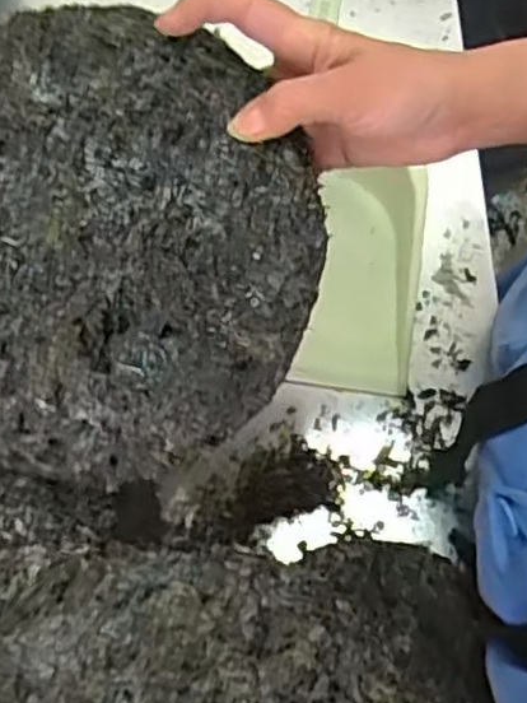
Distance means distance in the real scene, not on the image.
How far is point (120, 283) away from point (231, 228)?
54mm

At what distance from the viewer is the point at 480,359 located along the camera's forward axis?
64.9 centimetres

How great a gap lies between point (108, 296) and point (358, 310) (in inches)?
12.73

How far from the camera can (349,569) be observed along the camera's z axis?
1.838 ft

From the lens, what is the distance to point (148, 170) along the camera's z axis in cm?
34.9

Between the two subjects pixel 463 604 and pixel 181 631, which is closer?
pixel 181 631

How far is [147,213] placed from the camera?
351mm

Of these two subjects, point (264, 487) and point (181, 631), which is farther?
point (264, 487)

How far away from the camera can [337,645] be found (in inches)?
12.98

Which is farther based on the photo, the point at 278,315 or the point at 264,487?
the point at 264,487

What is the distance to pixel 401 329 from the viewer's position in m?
0.640

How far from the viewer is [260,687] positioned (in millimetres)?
319

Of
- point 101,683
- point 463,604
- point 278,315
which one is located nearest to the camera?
point 101,683

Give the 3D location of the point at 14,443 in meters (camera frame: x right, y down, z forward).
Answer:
(-0.108, 0.039, 0.367)

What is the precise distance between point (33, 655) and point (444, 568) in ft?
1.038

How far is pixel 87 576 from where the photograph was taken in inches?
13.72

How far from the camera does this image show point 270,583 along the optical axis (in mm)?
349

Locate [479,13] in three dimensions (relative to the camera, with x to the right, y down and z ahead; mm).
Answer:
(274, -430, 966)

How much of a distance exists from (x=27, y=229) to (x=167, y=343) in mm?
77

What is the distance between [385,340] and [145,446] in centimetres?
31.9

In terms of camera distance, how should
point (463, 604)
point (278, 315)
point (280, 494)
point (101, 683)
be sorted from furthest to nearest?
point (280, 494)
point (463, 604)
point (278, 315)
point (101, 683)

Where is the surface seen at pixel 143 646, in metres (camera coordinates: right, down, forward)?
(-0.046, 0.114, 0.334)

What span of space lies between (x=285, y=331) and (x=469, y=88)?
13.6 centimetres
